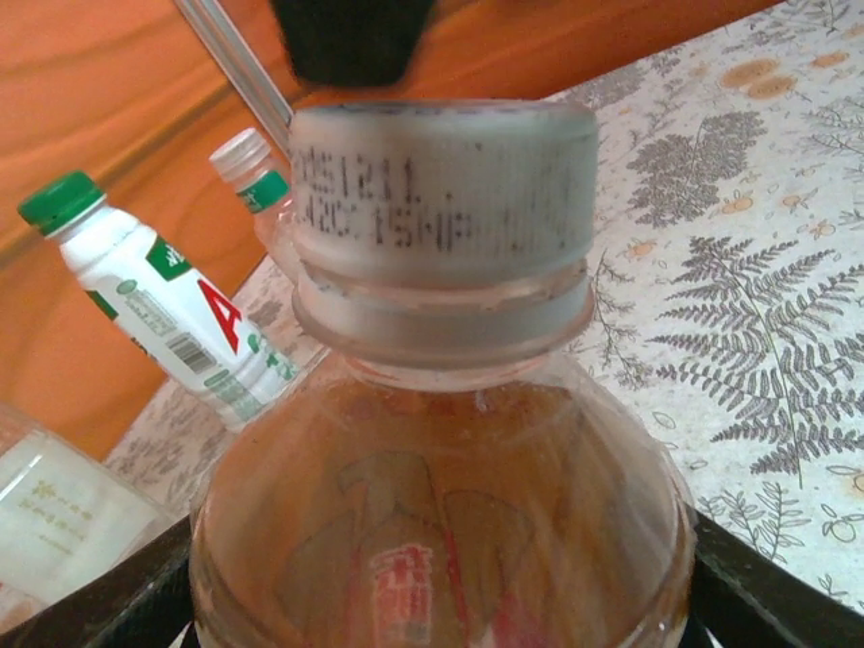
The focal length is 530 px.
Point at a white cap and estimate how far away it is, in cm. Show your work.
Location: (240, 154)
Edge pixels: (217, 172), (263, 138)
Size in the image = √((263 - 217)² + (172 - 138)²) = 57 px
Real size ≈ 3.9 cm
Distance from the camera = focal length × real size / size in the image = 530 × 3.9 / 57 = 36.3 cm
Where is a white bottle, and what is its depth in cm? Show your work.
Location: (172, 311)
Edge pixels: (122, 328), (187, 261)
Size in the image = √((187 - 122)² + (328 - 261)²) = 93 px
Real size ≈ 5.4 cm
Distance from the camera = focal length × real size / size in the image = 530 × 5.4 / 93 = 30.8 cm
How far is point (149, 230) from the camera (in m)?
0.31
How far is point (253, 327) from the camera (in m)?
0.36
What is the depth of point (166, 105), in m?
0.65
